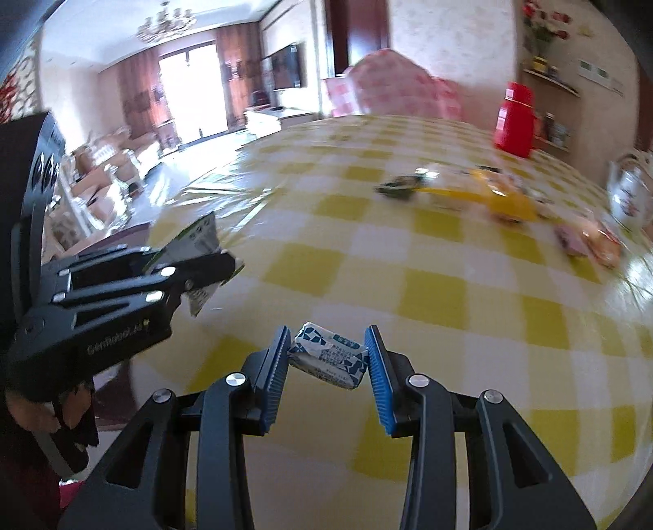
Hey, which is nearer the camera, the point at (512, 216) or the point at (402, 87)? The point at (512, 216).
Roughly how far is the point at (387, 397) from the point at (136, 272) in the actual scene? 0.158 metres.
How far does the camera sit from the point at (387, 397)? 0.074 metres.
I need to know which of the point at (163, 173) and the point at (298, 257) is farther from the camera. The point at (163, 173).
